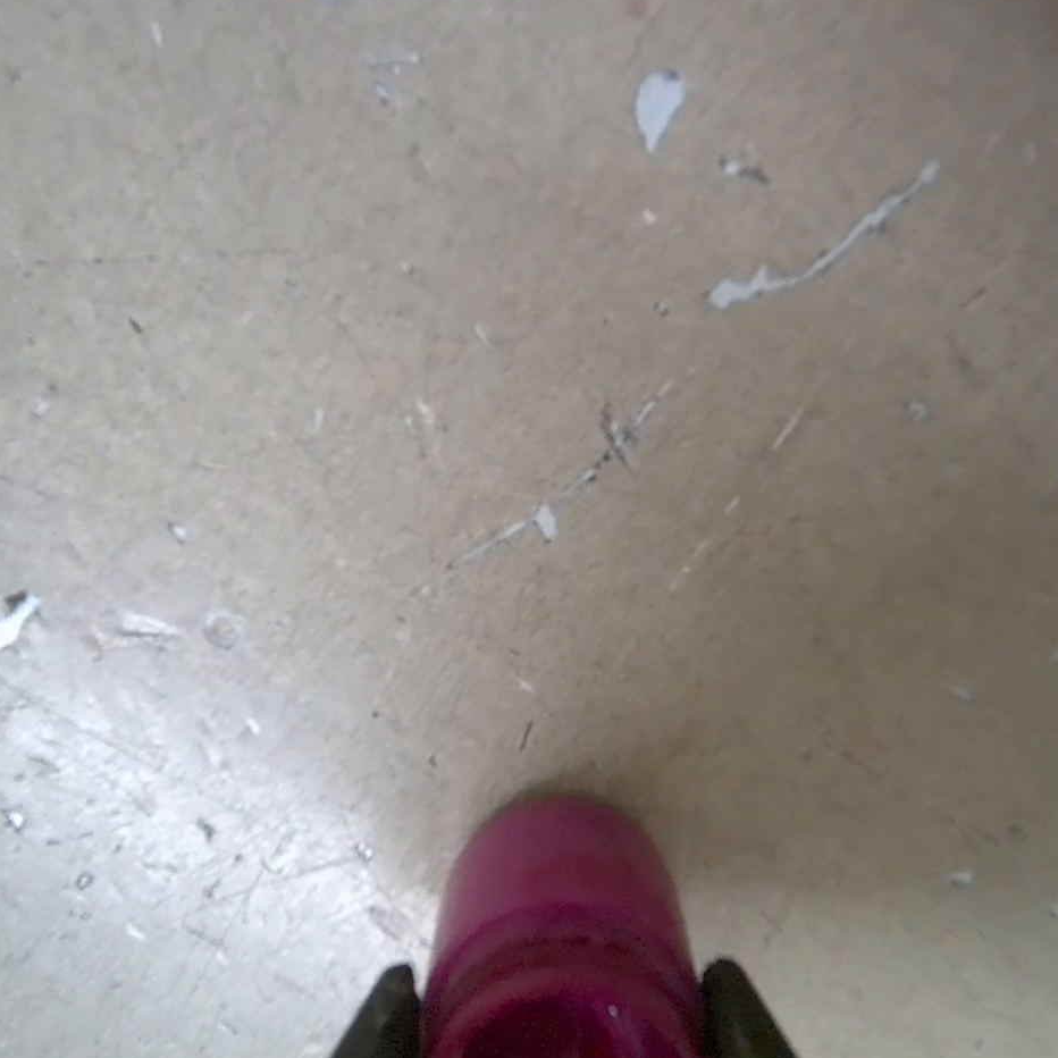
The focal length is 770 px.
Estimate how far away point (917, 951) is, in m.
0.114
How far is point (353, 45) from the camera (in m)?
0.088
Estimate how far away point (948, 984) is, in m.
0.116
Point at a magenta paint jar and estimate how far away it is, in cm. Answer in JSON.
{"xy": [562, 1002], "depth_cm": 8.4}
